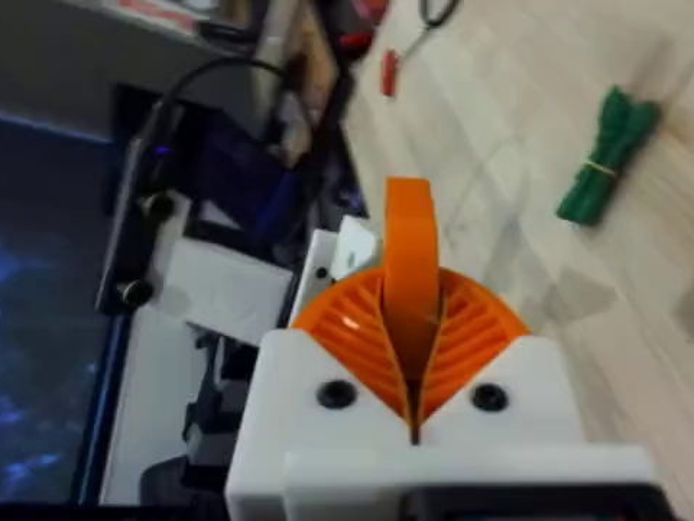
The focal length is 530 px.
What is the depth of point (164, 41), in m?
2.776
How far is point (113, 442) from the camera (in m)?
1.855
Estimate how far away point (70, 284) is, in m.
2.305
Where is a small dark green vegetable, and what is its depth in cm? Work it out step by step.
Position in the image: (605, 154)
Opposite edges: (581, 224), (634, 101)
Size in the image = sqrt((634 - 581)^2 + (224 - 101)^2) = 134 px
Actual size: about 9.0 cm
Distance = focal length * actual size / size in the image = 530 * 9.0 / 134 = 35.6 cm
